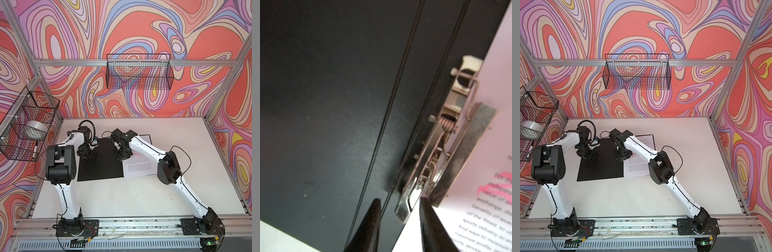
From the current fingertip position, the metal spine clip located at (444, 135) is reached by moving 2.9 centimetres right, 4.5 centimetres up and 1.1 centimetres forward.
